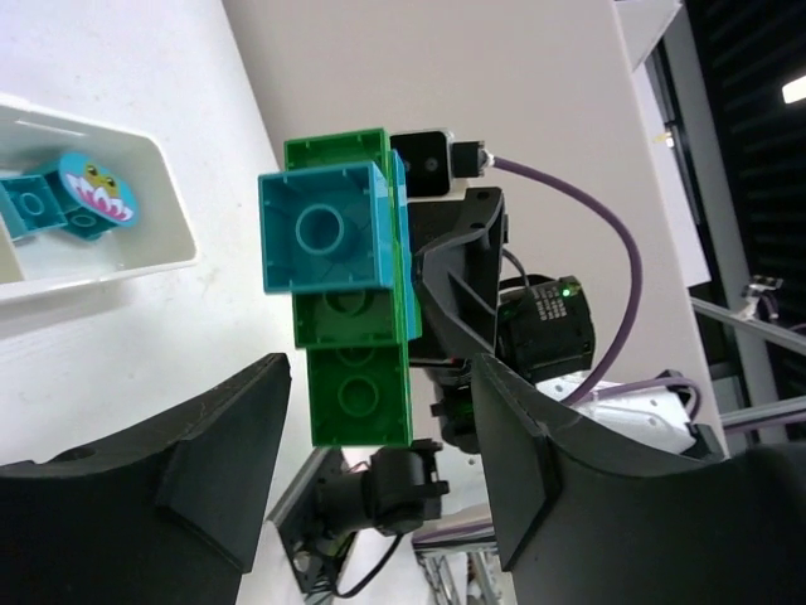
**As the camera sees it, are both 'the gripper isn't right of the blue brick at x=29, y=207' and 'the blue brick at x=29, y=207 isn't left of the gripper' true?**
no

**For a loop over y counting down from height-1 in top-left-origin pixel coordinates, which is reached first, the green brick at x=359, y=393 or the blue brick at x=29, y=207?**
the green brick

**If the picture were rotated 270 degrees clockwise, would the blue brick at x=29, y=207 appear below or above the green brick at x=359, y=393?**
below

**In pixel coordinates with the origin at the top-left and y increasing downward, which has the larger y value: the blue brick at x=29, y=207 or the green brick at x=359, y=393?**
the green brick

